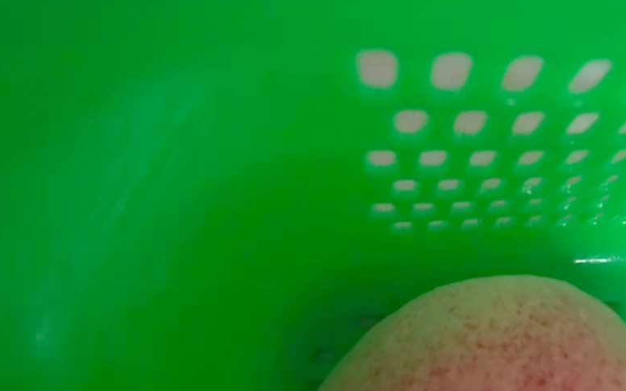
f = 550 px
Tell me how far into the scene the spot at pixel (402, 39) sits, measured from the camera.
6.0 centimeters
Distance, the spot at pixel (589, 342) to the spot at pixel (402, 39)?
4.9 centimeters
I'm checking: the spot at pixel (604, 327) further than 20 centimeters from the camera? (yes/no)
No
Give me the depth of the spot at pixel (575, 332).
7.4 centimeters
